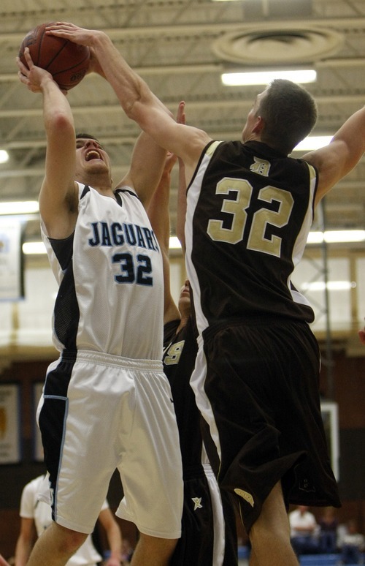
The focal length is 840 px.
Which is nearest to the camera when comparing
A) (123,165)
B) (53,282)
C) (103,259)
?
(103,259)

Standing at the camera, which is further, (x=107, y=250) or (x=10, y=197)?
(x=10, y=197)

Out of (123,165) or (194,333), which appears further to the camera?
(123,165)

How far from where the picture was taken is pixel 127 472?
380 centimetres

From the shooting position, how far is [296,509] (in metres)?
23.0

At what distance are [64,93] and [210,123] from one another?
45.6 feet

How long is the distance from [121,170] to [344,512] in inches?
450

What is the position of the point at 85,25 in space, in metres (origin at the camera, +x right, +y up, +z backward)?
(-1.63, 4.34, -14.15)

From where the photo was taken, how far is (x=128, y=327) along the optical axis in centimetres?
388

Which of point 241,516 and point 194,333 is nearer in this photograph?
point 241,516

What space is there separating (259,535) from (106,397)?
0.96m

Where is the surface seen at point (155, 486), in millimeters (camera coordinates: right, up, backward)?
(-120, -913, -3764)

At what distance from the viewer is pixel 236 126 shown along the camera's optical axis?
17.8 meters

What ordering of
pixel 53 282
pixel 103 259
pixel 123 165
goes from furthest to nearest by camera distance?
pixel 53 282, pixel 123 165, pixel 103 259

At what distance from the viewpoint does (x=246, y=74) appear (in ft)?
43.2

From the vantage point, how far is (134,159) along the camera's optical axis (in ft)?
14.8

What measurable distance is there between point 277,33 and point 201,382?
9.62 m

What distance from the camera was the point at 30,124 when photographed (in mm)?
18391

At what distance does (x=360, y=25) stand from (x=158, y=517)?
10.5 metres

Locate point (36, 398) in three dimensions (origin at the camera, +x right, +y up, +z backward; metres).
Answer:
(-4.06, -3.23, -23.38)

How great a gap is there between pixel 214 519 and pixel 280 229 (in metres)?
1.65

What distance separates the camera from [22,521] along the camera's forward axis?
730 cm

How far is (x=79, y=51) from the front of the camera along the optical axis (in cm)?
422
